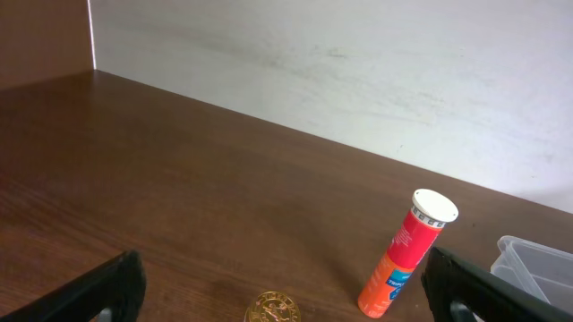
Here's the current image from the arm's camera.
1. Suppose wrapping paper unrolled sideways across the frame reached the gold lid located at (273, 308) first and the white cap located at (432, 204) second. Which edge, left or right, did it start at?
left
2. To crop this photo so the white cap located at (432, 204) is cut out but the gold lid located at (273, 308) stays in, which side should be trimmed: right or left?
right
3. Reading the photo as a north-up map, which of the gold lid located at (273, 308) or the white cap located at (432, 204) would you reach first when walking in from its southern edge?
the gold lid
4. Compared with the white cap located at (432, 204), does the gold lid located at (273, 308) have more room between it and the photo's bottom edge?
no
